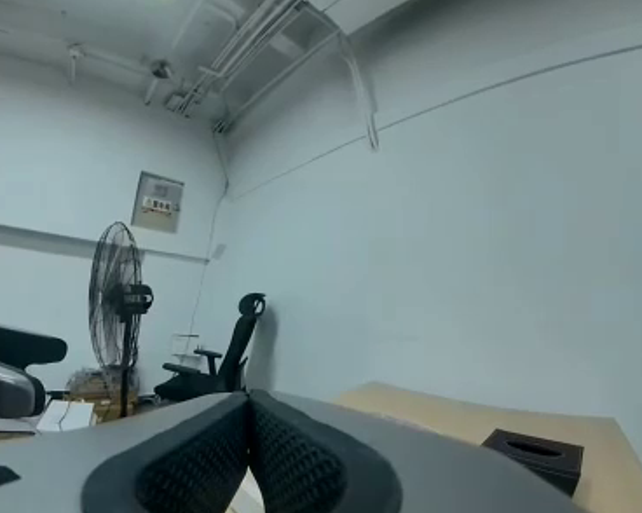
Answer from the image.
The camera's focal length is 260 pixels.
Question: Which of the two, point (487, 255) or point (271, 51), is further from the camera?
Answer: Point (271, 51)

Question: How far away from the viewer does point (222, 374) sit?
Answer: 1.46 m

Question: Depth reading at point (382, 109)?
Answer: 1.51 m

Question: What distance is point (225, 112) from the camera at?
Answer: 2.49 m

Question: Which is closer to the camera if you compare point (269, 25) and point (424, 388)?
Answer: Point (424, 388)

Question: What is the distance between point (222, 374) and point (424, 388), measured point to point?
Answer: 1.13 m

